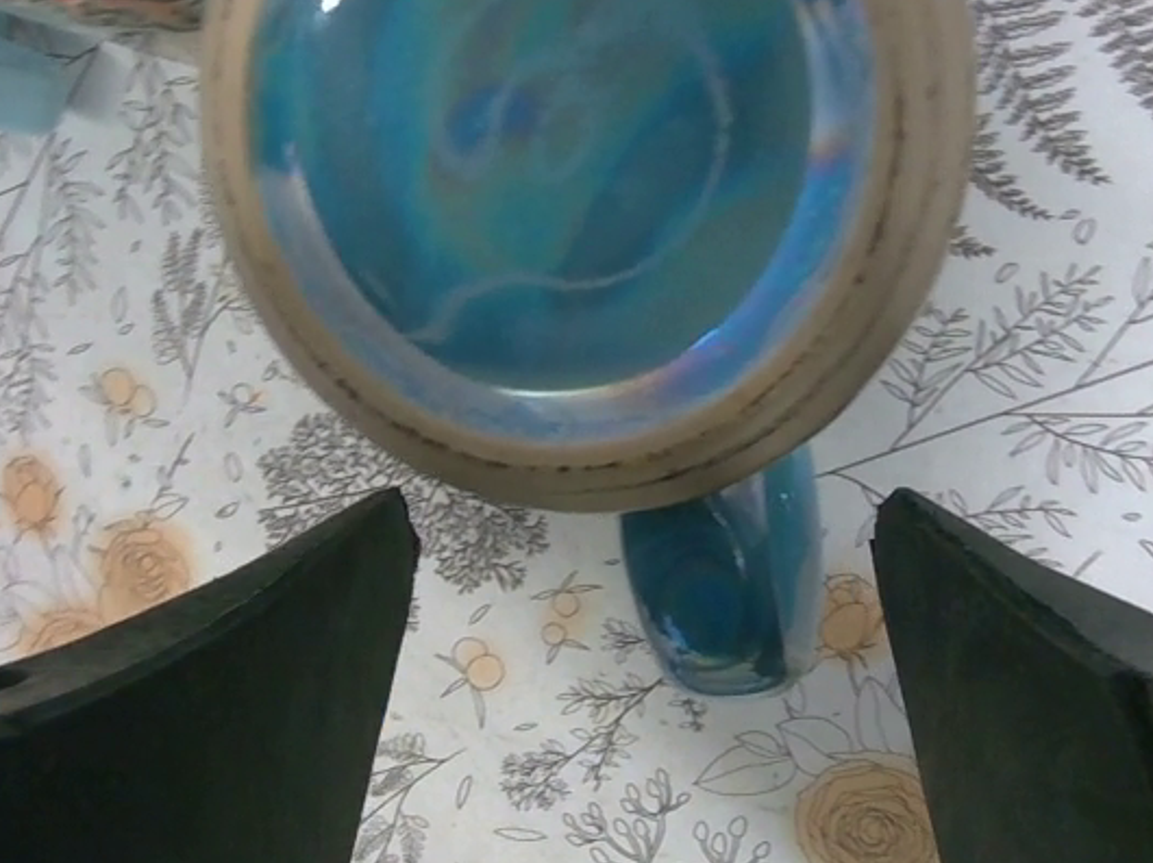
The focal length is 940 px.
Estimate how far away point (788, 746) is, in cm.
22.8
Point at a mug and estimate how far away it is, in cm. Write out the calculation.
Pixel: (588, 81)
Edges: (244, 279), (934, 279)
Size in pixels = 934 - 244 = 690 px
True size ≈ 7.0 cm
Depth = focal length × true size / size in pixels = 940 × 7.0 / 690 = 9.5 cm
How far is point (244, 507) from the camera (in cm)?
24.4
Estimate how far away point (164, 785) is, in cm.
7.4
